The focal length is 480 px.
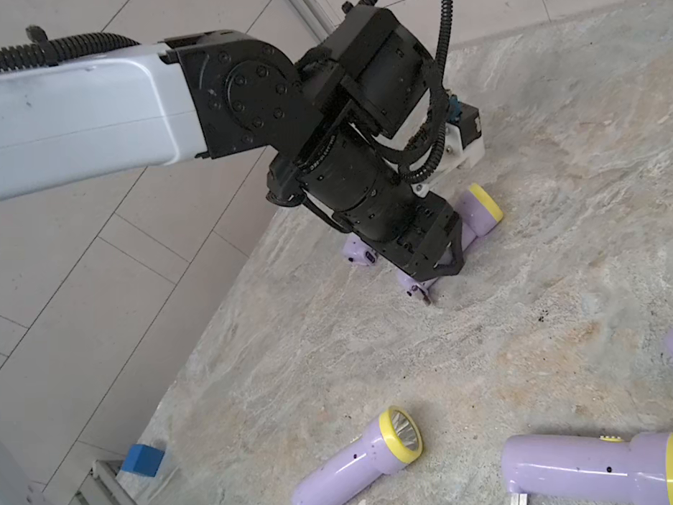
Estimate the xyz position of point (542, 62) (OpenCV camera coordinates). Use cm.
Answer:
(26.1, -22.3, 57.8)

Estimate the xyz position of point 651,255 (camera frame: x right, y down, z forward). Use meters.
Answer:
(0.255, 0.002, 0.346)

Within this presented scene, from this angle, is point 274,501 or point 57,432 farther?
point 57,432

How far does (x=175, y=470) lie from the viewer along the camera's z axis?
64.2 centimetres

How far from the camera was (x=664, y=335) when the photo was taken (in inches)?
12.13

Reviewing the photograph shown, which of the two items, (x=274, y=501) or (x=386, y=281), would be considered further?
(x=386, y=281)

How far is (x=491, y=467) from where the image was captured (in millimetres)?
351

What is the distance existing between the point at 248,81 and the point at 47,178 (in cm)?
11.8

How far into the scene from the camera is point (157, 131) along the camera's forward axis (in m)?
0.309

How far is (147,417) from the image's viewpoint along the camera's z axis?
822 mm

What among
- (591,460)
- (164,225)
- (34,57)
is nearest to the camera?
(591,460)

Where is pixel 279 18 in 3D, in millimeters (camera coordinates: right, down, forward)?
(-85, -364, 874)

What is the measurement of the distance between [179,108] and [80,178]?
2.53 inches

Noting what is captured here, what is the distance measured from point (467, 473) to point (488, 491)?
23 millimetres

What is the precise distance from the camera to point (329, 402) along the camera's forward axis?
51.5cm

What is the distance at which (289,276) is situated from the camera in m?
0.707

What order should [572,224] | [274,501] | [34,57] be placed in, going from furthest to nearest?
[274,501] > [572,224] > [34,57]

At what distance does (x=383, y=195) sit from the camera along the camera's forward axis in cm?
41.4

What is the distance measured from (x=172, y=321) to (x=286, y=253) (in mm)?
223

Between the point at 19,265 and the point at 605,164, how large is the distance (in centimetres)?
72.0

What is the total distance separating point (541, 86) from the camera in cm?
55.3

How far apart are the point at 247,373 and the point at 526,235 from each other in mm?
390

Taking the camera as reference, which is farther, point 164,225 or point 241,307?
point 164,225
